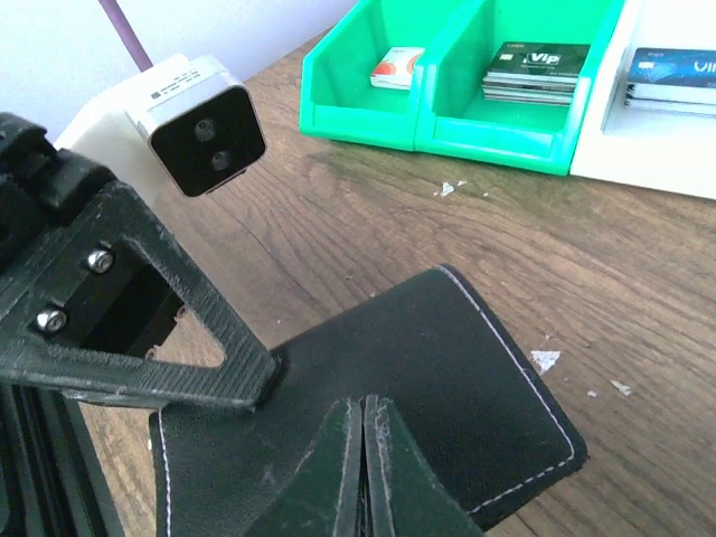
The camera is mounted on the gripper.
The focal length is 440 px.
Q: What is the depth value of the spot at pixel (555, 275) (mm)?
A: 295
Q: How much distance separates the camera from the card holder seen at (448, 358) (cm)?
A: 12.2
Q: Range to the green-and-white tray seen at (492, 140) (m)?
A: 0.330
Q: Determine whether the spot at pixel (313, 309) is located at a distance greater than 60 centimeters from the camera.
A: no
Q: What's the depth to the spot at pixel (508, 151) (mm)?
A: 325
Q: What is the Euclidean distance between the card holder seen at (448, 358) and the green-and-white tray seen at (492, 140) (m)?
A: 0.253
